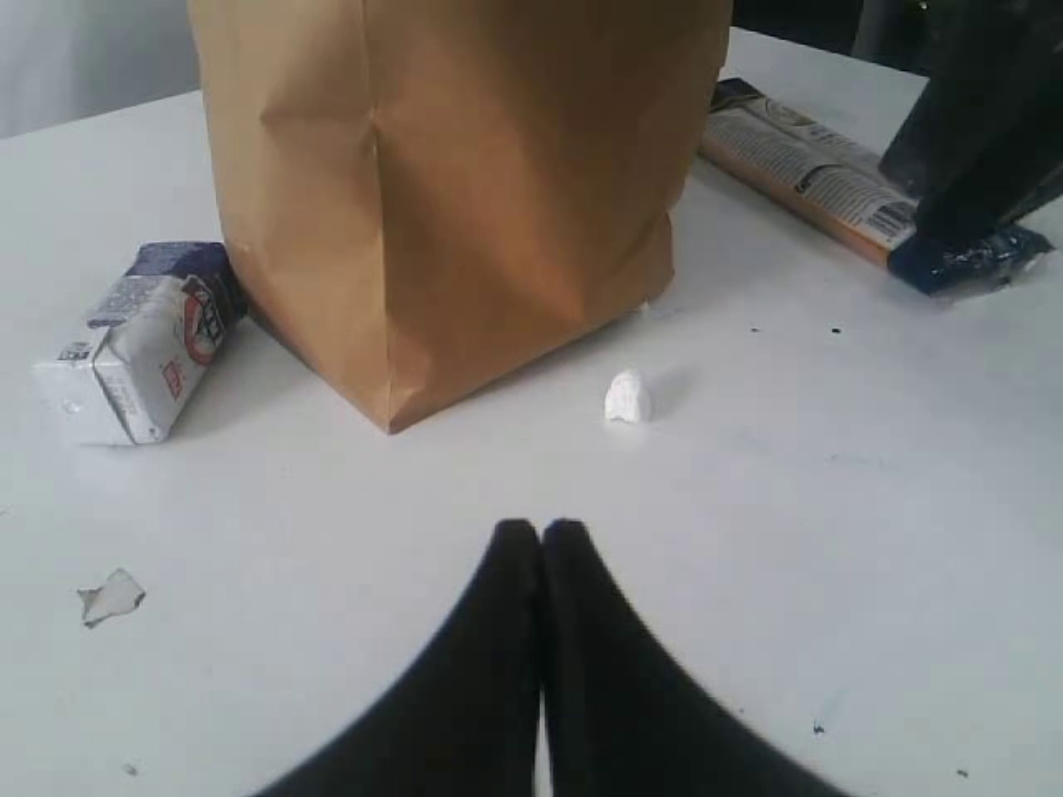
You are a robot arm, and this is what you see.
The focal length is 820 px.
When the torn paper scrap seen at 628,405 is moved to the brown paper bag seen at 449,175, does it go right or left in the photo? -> Left.
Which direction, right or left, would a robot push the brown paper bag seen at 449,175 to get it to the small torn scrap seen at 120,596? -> Left.
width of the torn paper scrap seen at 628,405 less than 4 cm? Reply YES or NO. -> YES.
